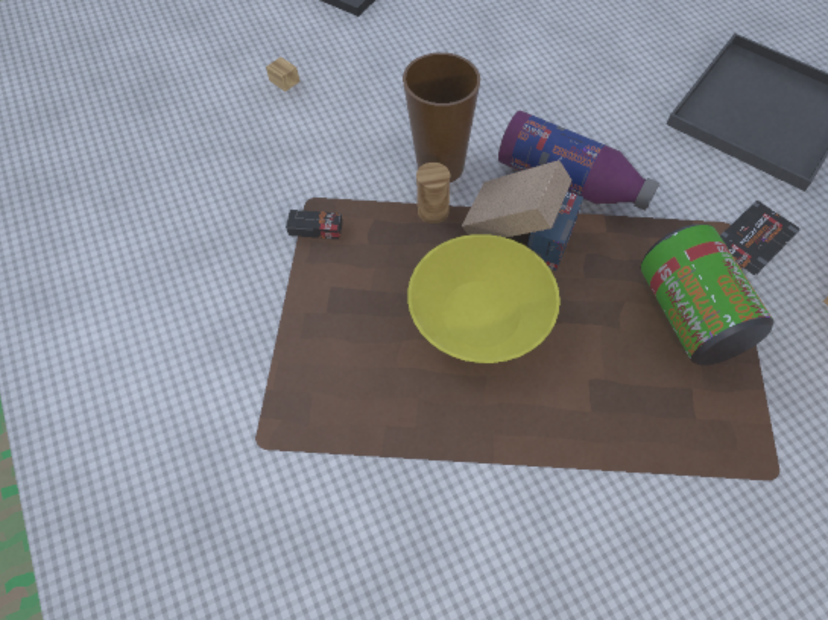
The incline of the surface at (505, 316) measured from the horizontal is 0°.
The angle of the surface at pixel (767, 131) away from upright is 90°.
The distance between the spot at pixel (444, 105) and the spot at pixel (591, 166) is 15.8 cm.
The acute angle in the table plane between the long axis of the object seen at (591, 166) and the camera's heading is 56°.
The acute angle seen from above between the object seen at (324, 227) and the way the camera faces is 81°.
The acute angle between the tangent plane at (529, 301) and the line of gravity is 51°.
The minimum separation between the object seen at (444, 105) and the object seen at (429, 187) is 1.7 cm.
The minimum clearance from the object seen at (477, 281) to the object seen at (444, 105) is 9.6 cm.
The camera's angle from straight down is 32°.
